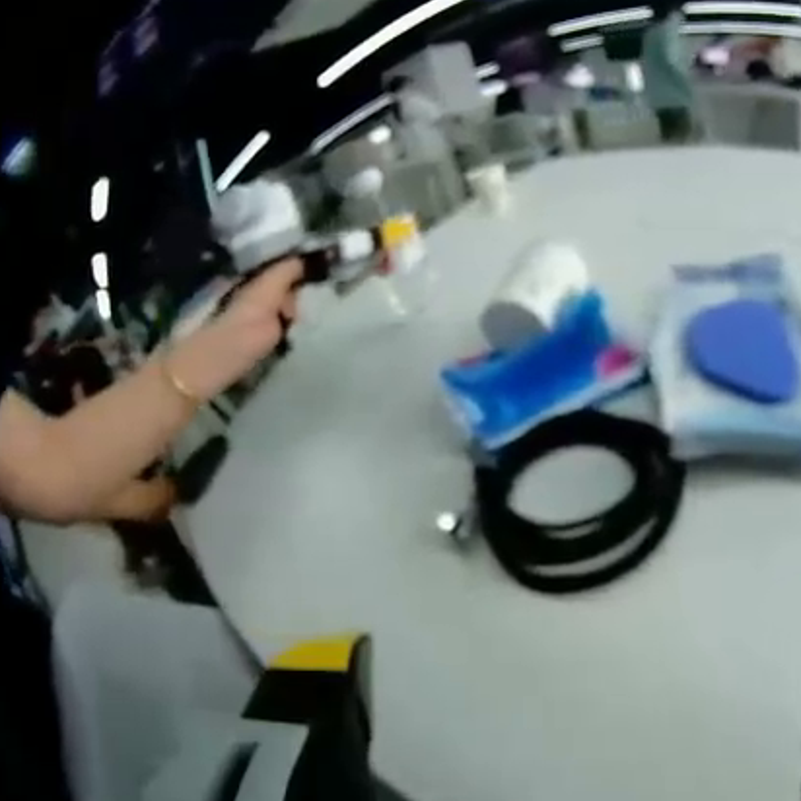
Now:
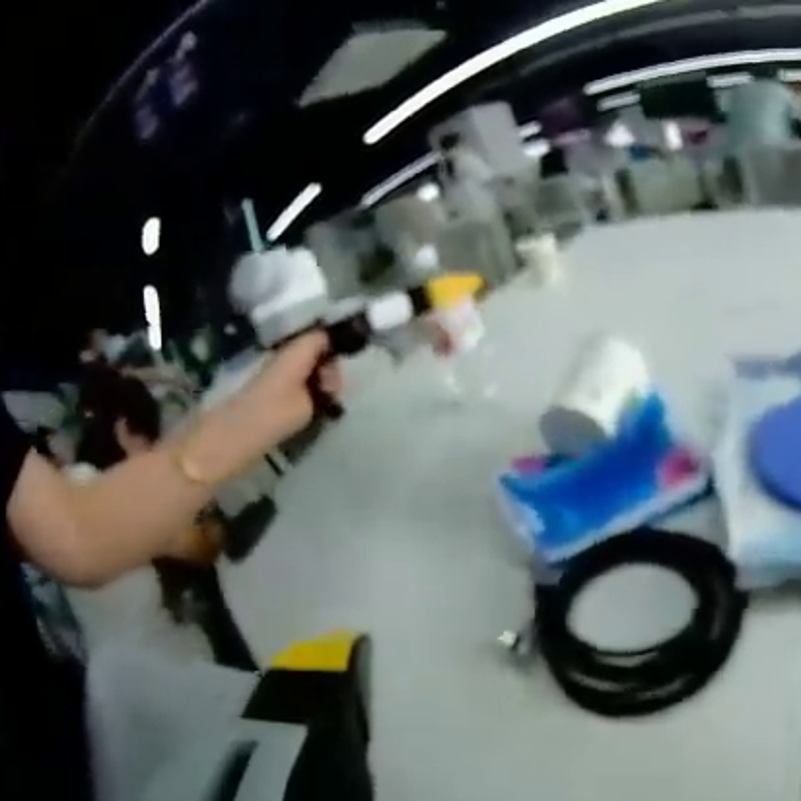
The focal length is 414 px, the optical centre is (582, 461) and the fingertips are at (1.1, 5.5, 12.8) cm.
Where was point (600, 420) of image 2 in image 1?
[538, 313]
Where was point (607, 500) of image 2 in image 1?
[545, 389]
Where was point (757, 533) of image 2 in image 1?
[692, 411]
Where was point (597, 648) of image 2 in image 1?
[536, 523]
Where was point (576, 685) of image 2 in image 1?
[517, 562]
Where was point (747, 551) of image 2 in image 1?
[682, 425]
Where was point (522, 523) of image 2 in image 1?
[461, 413]
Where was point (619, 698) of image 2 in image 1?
[560, 572]
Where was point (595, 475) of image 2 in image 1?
[533, 366]
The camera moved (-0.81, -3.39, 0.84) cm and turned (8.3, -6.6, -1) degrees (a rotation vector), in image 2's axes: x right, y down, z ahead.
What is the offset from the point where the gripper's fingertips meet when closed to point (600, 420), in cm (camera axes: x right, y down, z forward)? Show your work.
In image 1: (538, 313)
Lens distortion: too large to triangulate
Estimated depth: about 26.2 cm
Right of the camera = (x - centre x) * depth / focal length = (600 - 582) * 26.2 / 414 = 1.1 cm
Down from the camera = (y - centre y) * depth / focal length = (420 - 461) * 26.2 / 414 = -2.6 cm
Offset = (right, down, depth) - fingertips = (1.1, -2.6, 26.2) - (1.1, 5.5, 12.8) = (0.0, -8.1, 13.4) cm
If I closed now, would that point be between the fingertips? no
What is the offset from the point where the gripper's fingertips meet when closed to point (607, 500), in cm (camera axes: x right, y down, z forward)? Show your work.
In image 1: (545, 389)
Lens distortion: small
Corrected for the turn = (545, 389) rotated by (-8.3, 6.6, 1) degrees = (594, 450)
Parallax in y = 450 - 500 = -50 px
Pixels from centre = 450 - 461 = -11 px
Depth = (focal length * move down - pixels from centre * move ahead) / parallax = (414 * (-3.39) - (-11) * 0.84) / (-50) = (-1403.46 - (-9.24)) / (-50) = -1394.22 / (-50) = 27.9 cm
Right of the camera = (x - centre x) * depth / focal length = (607 - 582) * 27.9 / 414 = 1.7 cm
Down from the camera = (y - centre y) * depth / focal length = (500 - 461) * 27.9 / 414 = 2.6 cm
Offset = (right, down, depth) - fingertips = (1.7, 2.6, 27.9) - (1.1, 5.5, 12.8) = (0.6, -2.9, 15.1) cm
If I closed now, would that point be between the fingertips? no
